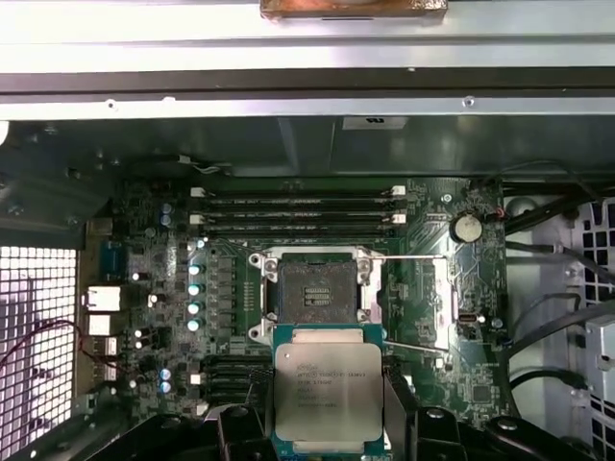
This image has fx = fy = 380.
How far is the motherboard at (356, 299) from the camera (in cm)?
28.6
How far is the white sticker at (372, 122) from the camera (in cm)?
18.4
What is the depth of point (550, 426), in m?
0.291
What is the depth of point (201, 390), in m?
0.277
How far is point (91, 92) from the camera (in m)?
0.148
